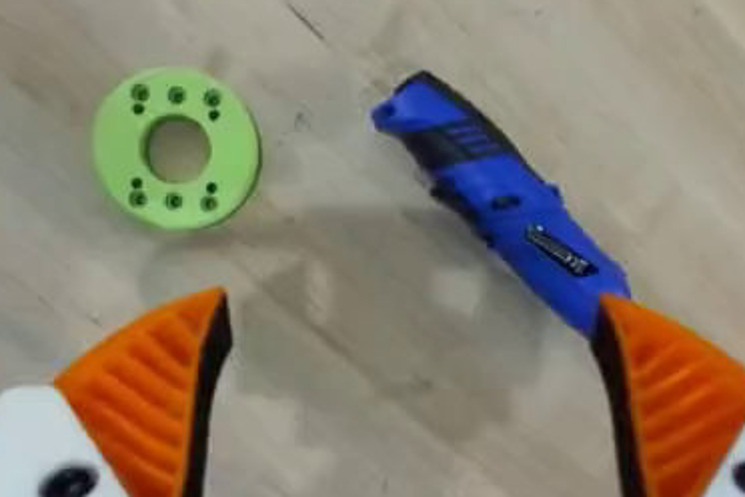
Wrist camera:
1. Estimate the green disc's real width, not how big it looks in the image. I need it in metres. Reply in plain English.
A gripper closing on the green disc needs an opening of about 0.087 metres.
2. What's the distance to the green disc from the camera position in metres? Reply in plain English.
Along the camera's viewing axis, the green disc is 0.419 metres out.
